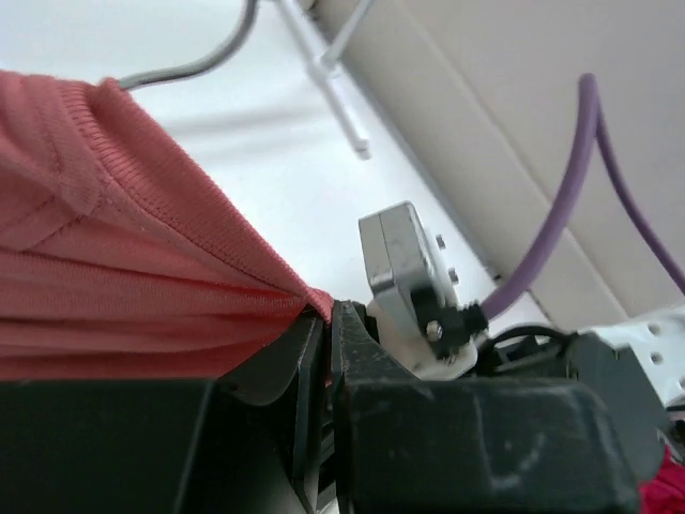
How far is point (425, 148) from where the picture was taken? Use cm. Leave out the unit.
85.0

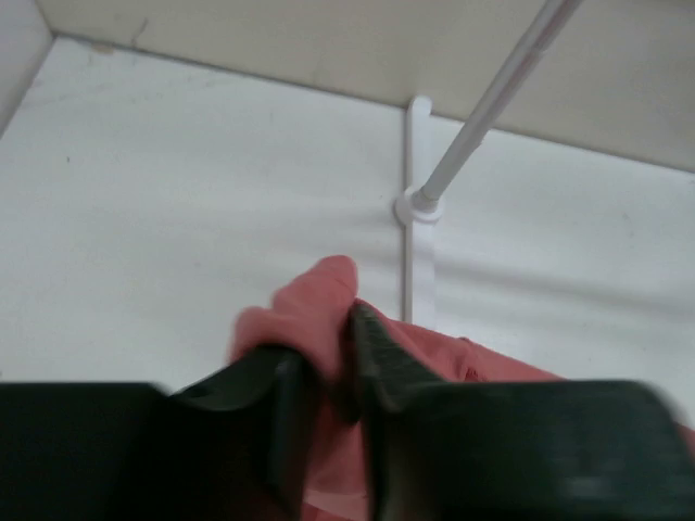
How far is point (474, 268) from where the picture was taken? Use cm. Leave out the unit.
53.5

